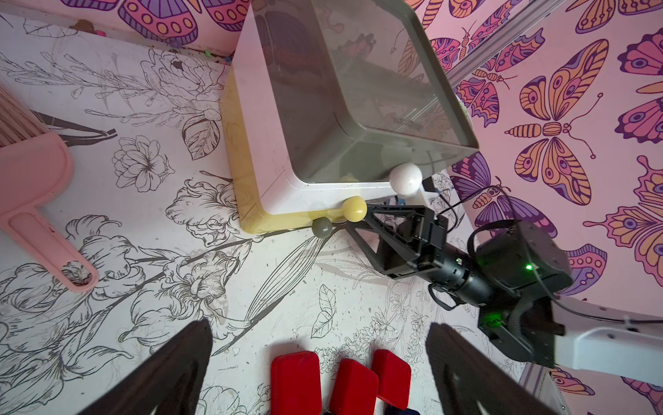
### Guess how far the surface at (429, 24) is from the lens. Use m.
approx. 0.502m

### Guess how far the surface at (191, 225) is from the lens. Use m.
approx. 0.266m

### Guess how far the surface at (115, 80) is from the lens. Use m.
approx. 0.276m

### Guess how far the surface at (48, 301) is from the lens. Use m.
approx. 0.189m

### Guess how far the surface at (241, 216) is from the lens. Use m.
approx. 0.290m

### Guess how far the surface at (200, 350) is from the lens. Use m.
approx. 0.084m

